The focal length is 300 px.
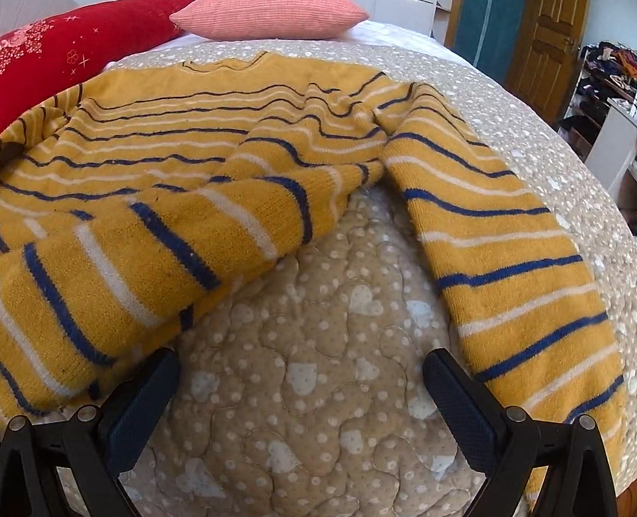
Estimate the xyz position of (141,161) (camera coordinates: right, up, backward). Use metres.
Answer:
(-0.121, 0.068, -0.169)

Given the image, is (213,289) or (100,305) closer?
(100,305)

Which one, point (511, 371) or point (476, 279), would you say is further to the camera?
point (476, 279)

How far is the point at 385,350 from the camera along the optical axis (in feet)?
0.351

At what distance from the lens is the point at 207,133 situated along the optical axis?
0.190 m

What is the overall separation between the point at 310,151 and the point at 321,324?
0.343 feet

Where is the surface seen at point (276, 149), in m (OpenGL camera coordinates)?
(-0.023, 0.060, -0.154)

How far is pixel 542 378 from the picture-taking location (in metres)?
0.091

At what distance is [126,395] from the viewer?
0.065 metres

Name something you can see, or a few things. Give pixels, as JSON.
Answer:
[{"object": "pink cushion", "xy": [269, 10]}, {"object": "wooden door", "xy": [552, 22]}, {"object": "sweater", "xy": [163, 185]}]

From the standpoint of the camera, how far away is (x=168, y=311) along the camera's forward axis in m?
0.083

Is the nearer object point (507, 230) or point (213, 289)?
point (213, 289)

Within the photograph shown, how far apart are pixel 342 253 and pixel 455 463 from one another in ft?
0.333

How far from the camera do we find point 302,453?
0.273 feet

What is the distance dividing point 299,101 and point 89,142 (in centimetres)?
19.5

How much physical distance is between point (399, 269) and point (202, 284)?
0.279 ft

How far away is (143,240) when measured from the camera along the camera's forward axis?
79 mm

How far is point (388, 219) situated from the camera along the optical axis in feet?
0.494
